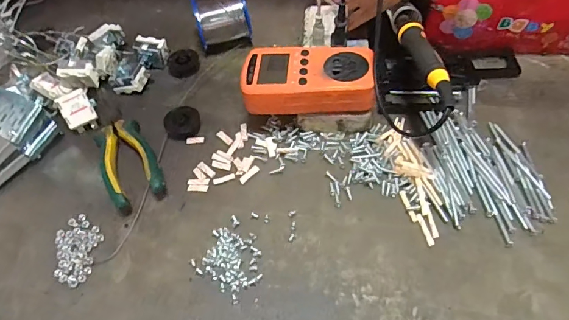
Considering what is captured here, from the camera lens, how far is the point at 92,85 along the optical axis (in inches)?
18.45

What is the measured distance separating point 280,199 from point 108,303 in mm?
170

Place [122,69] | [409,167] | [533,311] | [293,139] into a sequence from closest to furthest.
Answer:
1. [533,311]
2. [409,167]
3. [293,139]
4. [122,69]

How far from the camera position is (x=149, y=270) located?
0.350 metres

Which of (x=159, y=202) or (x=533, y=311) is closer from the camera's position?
(x=533, y=311)

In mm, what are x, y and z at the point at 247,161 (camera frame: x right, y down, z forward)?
(-37, 2, 403)

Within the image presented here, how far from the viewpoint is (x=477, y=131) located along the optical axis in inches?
15.76

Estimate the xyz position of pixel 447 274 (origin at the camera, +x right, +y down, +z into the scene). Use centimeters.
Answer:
(13.1, 9.2, 32.5)

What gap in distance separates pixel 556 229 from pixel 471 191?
0.070 metres

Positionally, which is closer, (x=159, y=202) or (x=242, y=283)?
(x=242, y=283)

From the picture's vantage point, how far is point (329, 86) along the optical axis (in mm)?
373

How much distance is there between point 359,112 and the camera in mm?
395

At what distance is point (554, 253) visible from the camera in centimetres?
32.8

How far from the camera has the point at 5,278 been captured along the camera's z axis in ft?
1.156

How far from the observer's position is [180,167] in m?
0.406

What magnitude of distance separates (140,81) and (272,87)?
18.8 centimetres

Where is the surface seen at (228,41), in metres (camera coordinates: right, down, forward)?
(-0.070, -0.149, 0.505)

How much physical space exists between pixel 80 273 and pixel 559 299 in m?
0.387

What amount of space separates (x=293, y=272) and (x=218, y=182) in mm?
118

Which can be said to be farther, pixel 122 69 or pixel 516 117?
pixel 122 69

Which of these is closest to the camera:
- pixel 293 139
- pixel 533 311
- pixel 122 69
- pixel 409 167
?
pixel 533 311

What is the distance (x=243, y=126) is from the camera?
432mm

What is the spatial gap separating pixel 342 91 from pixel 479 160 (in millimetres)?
144
